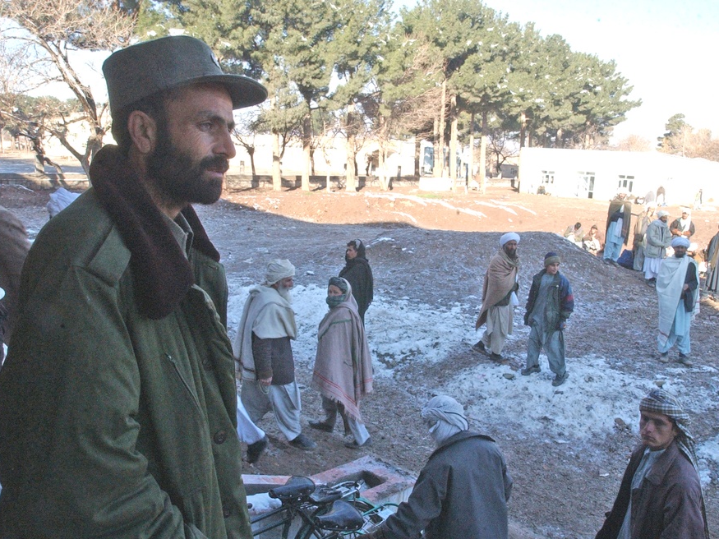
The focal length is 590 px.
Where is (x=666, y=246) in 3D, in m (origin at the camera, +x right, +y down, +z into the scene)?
(6.94, -0.51, 13.08)

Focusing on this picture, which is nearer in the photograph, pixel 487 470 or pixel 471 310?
pixel 487 470

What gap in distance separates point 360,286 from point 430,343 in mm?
1796

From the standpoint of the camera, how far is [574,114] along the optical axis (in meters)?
49.0

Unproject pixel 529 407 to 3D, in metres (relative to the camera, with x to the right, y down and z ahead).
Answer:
(2.12, 1.72, 7.26)

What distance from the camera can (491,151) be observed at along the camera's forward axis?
65676 mm

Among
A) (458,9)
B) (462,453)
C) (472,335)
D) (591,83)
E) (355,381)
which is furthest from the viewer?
(591,83)

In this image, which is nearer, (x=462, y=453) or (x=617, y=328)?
(x=462, y=453)

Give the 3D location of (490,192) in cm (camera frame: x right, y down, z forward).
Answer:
(948, -553, 4207)

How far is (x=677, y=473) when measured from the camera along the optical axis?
9.40 feet

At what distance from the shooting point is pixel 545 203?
33.9 metres

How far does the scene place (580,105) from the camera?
48.5m

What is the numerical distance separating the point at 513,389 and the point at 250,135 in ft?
98.7

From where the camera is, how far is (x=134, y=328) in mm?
1121

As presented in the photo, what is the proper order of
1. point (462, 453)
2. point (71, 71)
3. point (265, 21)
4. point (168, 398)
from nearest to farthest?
point (168, 398) < point (462, 453) < point (71, 71) < point (265, 21)

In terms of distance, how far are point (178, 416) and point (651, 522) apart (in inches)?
106

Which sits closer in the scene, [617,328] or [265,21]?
[617,328]

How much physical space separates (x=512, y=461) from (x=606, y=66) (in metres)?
52.7

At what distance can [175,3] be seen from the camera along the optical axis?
1073 inches

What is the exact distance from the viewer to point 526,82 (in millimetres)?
40105

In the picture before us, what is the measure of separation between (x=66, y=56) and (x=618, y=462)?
24.0 meters

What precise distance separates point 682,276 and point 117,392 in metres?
8.61

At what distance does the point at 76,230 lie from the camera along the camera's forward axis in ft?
3.58
